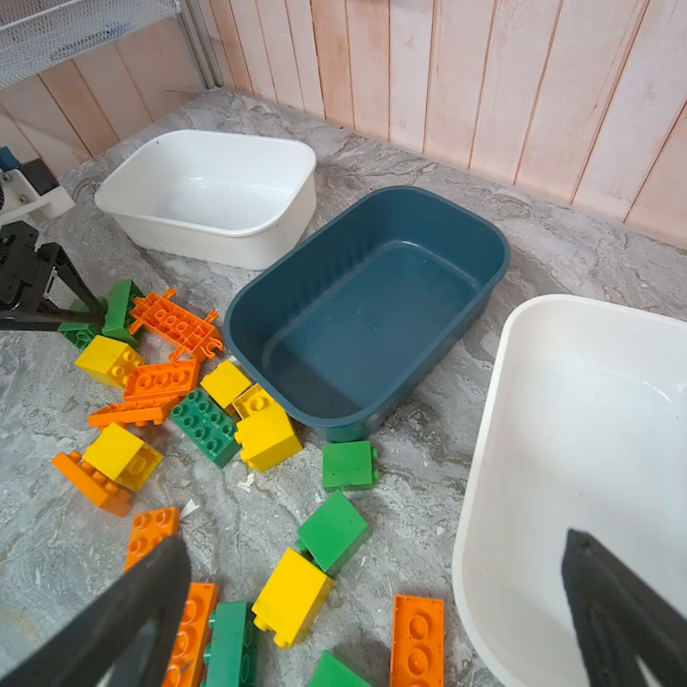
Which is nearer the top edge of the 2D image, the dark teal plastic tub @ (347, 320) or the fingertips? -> the dark teal plastic tub @ (347, 320)
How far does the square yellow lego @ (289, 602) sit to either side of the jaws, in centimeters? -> left by 4.8 cm
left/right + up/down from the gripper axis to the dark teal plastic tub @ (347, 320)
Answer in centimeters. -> left by 2.1 cm, then down by 7.5 cm
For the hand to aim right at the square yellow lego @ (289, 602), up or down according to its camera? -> down
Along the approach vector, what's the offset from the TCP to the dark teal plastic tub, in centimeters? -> approximately 29.1 cm
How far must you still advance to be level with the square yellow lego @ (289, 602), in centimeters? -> approximately 8.2 cm
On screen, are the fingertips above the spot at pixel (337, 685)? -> yes
